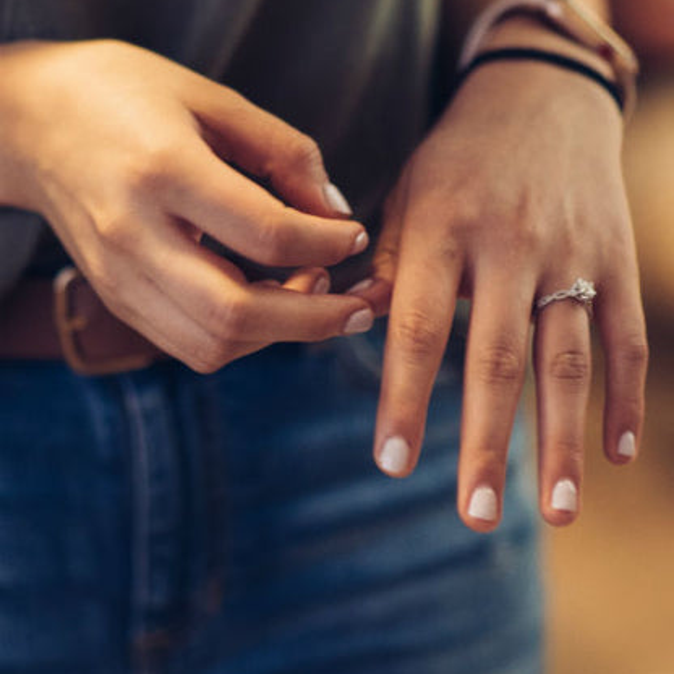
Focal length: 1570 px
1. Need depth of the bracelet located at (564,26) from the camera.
Seen from the camera, the bracelet located at (564,26) lies at a depth of 63.4 centimetres.
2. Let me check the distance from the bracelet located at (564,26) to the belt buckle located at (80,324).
The estimated distance from the belt buckle located at (80,324) to the bracelet located at (564,26) is 22.9 centimetres.
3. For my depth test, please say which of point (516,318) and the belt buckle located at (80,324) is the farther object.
Comparing the belt buckle located at (80,324) and point (516,318), the more distant object is the belt buckle located at (80,324).
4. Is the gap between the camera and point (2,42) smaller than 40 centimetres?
nope
